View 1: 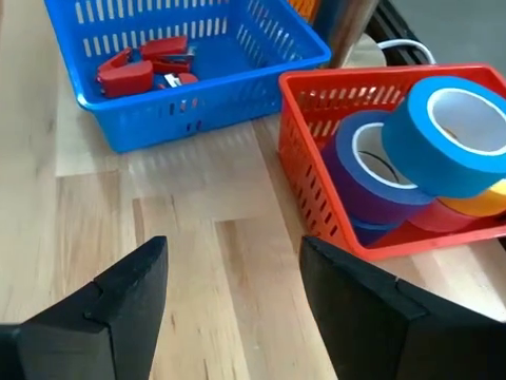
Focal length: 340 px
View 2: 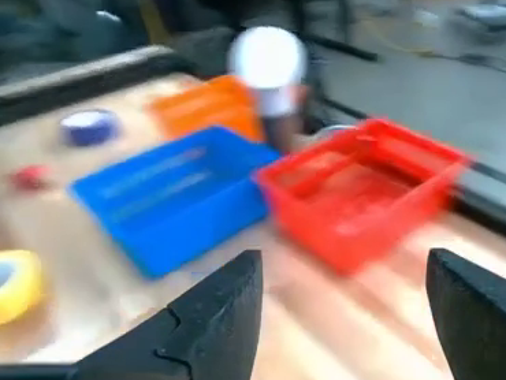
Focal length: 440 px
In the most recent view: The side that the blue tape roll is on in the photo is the left.
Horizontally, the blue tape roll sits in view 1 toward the right.
